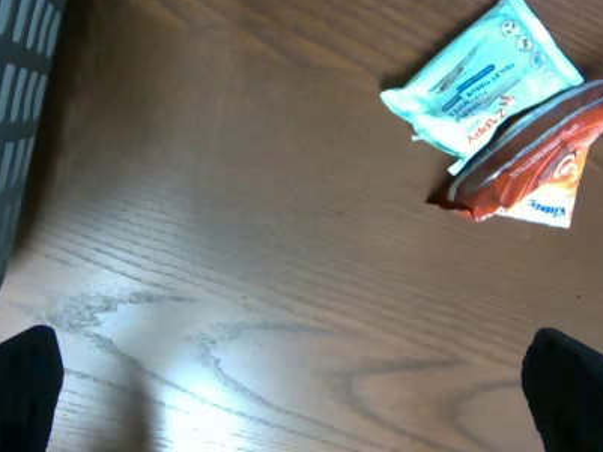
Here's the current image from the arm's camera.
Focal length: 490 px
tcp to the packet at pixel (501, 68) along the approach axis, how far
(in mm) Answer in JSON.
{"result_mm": 269}

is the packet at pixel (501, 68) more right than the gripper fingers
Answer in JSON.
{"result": true}

